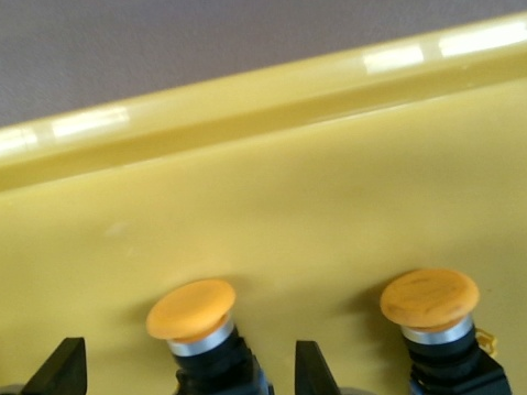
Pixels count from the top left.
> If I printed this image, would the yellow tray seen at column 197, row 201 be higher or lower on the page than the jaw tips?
higher
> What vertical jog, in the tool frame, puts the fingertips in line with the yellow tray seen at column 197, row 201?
up by 0.056 meters
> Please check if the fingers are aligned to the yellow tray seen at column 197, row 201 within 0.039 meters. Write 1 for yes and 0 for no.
0
